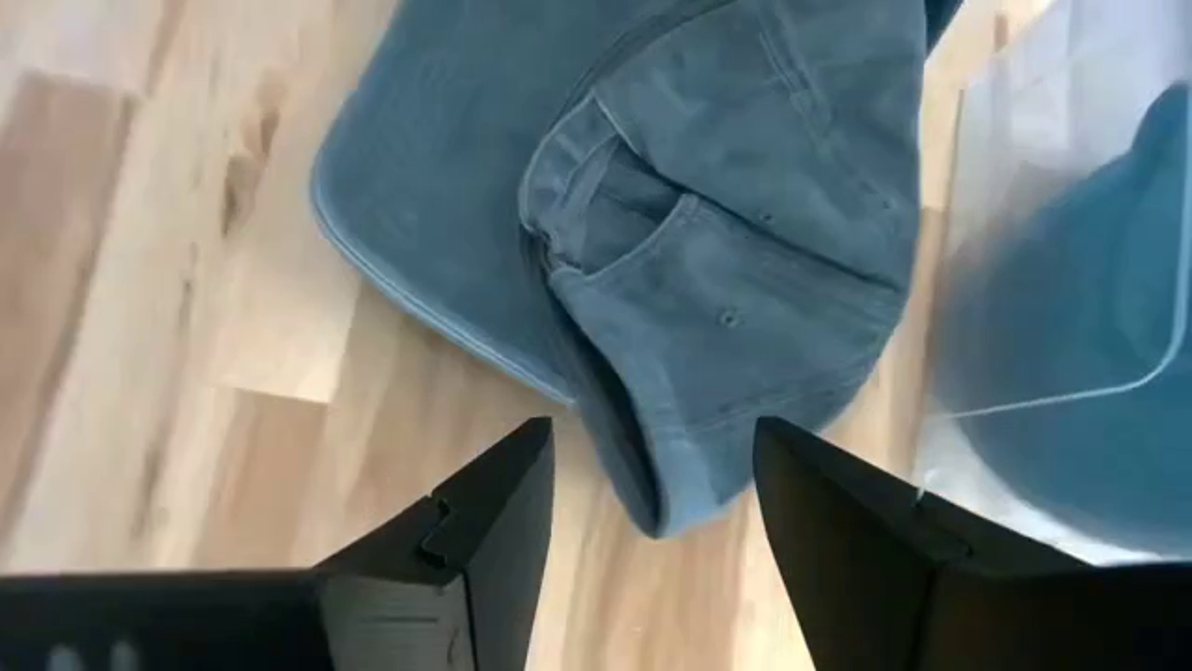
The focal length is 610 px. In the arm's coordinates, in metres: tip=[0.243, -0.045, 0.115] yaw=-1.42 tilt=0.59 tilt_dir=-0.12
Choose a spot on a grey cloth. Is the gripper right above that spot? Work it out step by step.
Grey cloth: at (684, 297)
Going straight down, the gripper lands at: (595, 449)
Gap right in the picture ≈ 0.038 m
Gap up in the picture ≈ 0.059 m
Picture right, in the arm's axes = (cos(yaw), sin(yaw)) = (cos(-1.42), sin(-1.42)) = (0.150, -0.989)
Picture up, in the arm's axes = (-sin(yaw), cos(yaw)) = (0.989, 0.150)
Move = gap right × picture right + gap up × picture up = 0.038 × (0.150, -0.989) + 0.059 × (0.989, 0.150) = (0.064, -0.029) m
Target = tip + move = (0.243, -0.045) + (0.064, -0.029) = (0.307, -0.074) m
Length of the move = √(0.064² + (-0.029)²) = 0.070 m
Lined up (within 0.02 m)? 0.070 ≥ 0.02, so no
